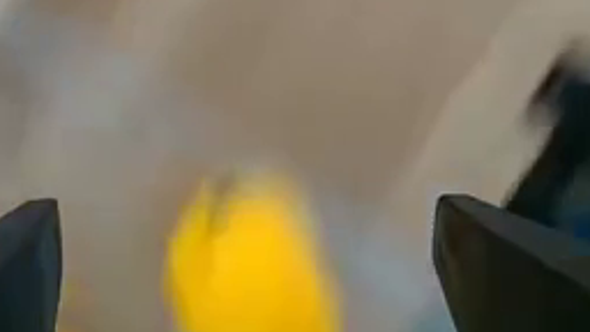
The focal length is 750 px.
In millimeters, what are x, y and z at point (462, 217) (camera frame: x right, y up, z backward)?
(21, -7, -103)

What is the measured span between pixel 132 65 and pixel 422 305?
14.5cm

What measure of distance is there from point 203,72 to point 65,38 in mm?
43

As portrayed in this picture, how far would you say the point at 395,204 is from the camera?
0.27 meters

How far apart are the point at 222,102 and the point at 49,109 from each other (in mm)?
53

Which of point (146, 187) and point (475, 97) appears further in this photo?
point (475, 97)

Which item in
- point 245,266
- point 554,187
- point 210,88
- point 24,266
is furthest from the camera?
point 554,187

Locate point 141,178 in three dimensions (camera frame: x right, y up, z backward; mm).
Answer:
(-48, -4, -228)

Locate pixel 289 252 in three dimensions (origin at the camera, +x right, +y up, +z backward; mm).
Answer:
(-2, -22, -195)

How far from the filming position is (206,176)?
23.6cm

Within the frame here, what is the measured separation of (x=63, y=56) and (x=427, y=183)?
13.4 centimetres

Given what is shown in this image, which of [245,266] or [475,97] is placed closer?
[245,266]

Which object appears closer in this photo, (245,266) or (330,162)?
(245,266)

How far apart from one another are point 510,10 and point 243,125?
9.9cm

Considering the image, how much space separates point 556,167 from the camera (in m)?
0.29

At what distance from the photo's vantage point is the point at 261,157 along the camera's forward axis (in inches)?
9.53

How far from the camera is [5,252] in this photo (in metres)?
0.08

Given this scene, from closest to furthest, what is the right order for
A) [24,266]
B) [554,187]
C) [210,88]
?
1. [24,266]
2. [210,88]
3. [554,187]

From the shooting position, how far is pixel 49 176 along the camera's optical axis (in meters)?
0.22

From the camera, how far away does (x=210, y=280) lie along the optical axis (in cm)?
19.2

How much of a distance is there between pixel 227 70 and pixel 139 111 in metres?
0.03

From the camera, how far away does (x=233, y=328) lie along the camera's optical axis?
0.20 m

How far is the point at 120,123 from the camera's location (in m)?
0.22
